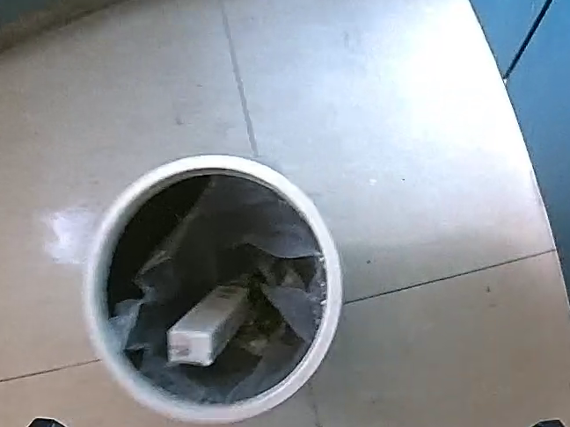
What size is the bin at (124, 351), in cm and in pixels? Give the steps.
Physical span ≈ 24.5 cm
Edges: (206, 155), (219, 424)
Apparent span = sqrt((219 - 206)^2 + (424 - 155)^2) = 269 px
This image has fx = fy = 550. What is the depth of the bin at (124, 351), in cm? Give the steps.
Distance from the camera = focal length * physical span / apparent span = 550 * 24.5 / 269 = 50.1 cm
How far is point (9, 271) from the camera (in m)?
0.791
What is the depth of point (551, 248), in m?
0.697
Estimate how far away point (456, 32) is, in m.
0.747
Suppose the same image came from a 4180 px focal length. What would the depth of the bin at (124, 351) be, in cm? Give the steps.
Distance from the camera = focal length * physical span / apparent span = 4180 * 24.5 / 269 = 380.7 cm
